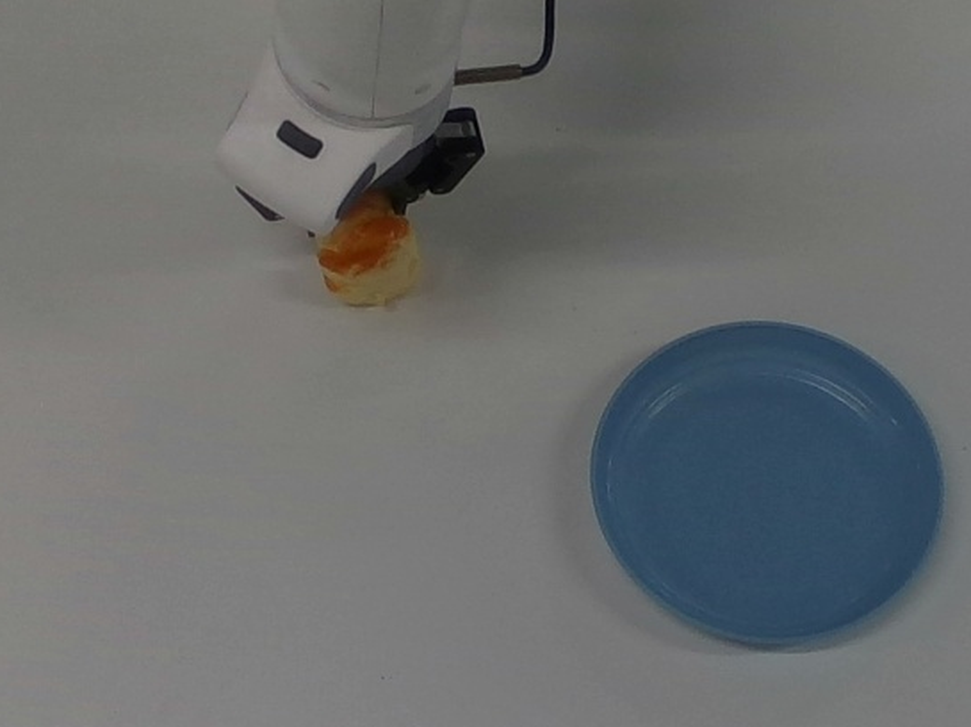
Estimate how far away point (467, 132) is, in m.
0.887
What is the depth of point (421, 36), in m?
0.670
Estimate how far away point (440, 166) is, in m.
0.929
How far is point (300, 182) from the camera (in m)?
0.750
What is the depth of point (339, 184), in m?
0.751
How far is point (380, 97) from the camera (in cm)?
72.2
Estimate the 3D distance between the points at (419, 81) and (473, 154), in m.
0.172
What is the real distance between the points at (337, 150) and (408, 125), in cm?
3.6
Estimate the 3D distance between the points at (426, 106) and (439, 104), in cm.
0.8
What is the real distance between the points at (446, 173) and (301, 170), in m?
0.172
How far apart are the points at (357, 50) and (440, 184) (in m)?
0.251
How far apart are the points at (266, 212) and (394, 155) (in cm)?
16.2
